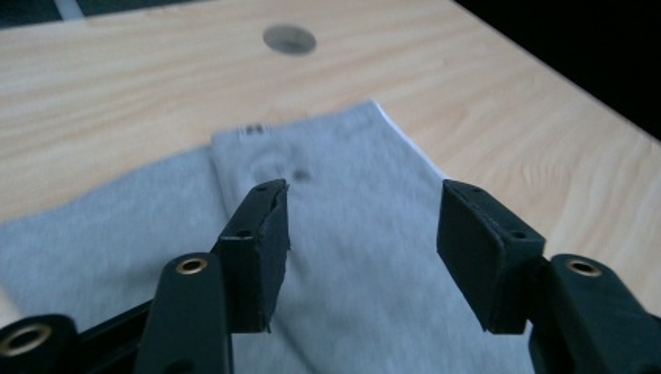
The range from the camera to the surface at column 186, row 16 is 0.31m.
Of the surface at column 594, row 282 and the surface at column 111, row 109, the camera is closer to the surface at column 594, row 282.
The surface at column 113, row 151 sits 0.21m from the camera.
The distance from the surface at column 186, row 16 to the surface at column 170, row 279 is 0.32m.
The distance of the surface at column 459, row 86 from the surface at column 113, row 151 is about 0.29m.
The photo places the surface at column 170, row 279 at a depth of 0.06m.
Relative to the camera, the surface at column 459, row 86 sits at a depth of 0.32m.
